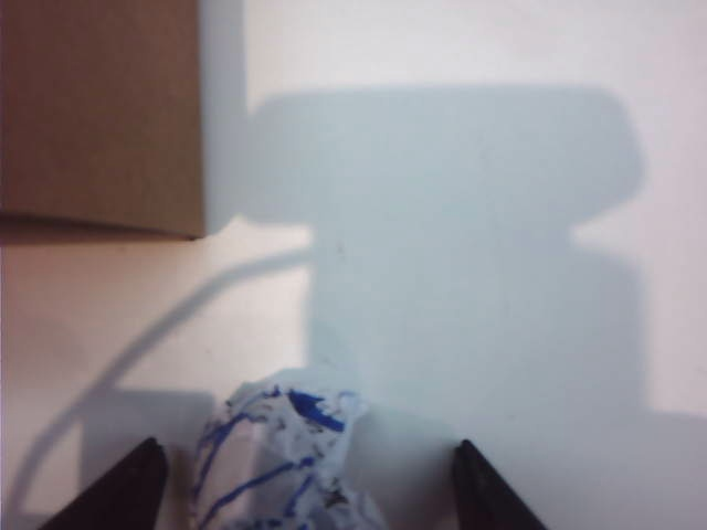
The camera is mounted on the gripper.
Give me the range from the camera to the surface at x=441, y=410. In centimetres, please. Seen from the camera, the surface at x=441, y=410 lies at a depth of 10.8 cm.
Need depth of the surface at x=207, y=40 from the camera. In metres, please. Looking through the camera, the surface at x=207, y=40 is about 0.108 m away.
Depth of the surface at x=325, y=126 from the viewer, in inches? The range from the camera to the surface at x=325, y=126 is 4.2 in.
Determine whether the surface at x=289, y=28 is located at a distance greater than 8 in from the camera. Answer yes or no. No.
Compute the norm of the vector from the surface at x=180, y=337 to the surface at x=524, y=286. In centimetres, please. A string stretched from the surface at x=180, y=337 to the surface at x=524, y=286 would measure 7.5 cm.
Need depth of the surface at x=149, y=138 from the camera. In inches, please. The surface at x=149, y=138 is at a depth of 3.1 in.
